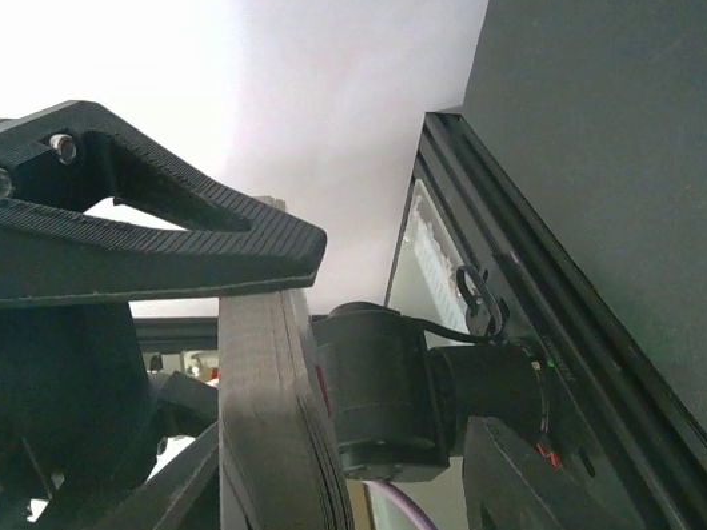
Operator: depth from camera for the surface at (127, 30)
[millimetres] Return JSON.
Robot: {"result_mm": 446}
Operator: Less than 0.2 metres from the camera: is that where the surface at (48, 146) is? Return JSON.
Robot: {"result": true}
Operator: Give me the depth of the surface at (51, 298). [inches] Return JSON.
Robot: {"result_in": 3.8}
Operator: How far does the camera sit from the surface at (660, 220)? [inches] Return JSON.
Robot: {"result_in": 9.0}
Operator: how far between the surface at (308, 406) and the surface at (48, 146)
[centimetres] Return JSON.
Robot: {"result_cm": 9.1}
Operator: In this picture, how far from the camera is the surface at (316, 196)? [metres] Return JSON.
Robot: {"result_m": 0.587}
